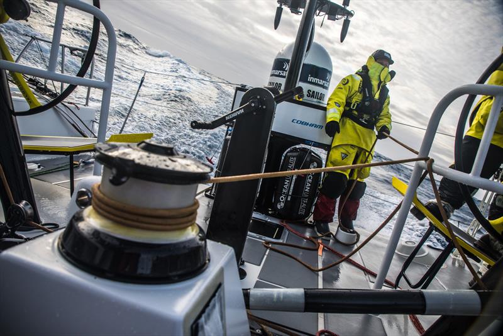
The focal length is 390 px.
Edge to edge, how wide is the black equipment box? Use meters. Answer: 0.36 m
Along its longest axis, how long is the sailor in yellow foul weather gear near <353, 136>? Use meters. Answer: 1.64 m
Verify: width of the sailor in yellow foul weather gear near <353, 136> > 0.96 m? Answer: nope
0.2 m of clearance, enough for the life vest harness? Answer: nope
How long is the black equipment box in reality? Use meters. Answer: 0.65 m
Give me the longest visible dimension of the life vest harness. Use meters. Answer: 0.53 m
